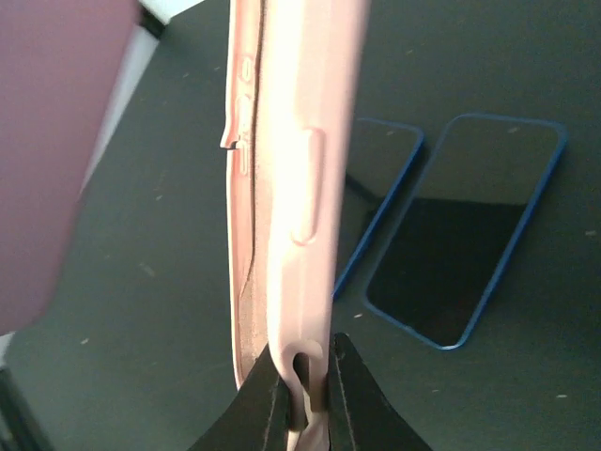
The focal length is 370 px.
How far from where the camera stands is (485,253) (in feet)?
0.688

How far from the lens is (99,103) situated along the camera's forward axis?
71.5cm

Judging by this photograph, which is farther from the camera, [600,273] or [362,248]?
[362,248]

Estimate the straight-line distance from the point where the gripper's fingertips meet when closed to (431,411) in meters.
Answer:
0.146

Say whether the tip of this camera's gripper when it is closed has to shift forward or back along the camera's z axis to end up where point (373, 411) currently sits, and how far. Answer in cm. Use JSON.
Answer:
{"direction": "back", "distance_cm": 3.8}

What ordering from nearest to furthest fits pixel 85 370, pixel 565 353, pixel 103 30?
pixel 565 353 → pixel 85 370 → pixel 103 30

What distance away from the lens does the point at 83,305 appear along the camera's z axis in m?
0.496

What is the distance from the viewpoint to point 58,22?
2.135ft

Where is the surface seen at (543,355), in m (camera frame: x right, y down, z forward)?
(0.123, 0.064, 0.182)

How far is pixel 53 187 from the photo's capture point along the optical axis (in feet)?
2.207

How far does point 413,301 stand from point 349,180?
0.108m

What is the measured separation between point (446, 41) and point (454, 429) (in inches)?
10.96

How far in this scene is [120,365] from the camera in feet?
1.285

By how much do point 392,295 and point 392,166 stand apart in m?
0.095

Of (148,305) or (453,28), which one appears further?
(148,305)

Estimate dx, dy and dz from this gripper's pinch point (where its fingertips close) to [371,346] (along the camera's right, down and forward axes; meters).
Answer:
(0.045, 0.044, 0.141)

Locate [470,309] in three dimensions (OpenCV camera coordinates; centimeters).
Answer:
(9.7, 4.6, 20.3)

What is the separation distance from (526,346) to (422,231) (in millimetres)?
86

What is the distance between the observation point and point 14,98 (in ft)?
2.025

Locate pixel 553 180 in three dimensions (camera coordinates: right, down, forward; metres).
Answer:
(0.147, -0.026, 0.209)

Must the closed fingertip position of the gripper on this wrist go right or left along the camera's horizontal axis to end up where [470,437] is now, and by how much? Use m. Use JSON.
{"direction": "right", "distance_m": 0.087}

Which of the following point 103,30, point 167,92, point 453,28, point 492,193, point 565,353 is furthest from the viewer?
point 103,30

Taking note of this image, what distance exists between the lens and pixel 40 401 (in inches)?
18.28

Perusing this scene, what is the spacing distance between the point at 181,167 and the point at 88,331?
238 mm

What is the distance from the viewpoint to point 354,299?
10.08 inches

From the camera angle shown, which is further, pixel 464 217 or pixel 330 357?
pixel 464 217

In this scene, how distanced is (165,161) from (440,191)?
39.2cm
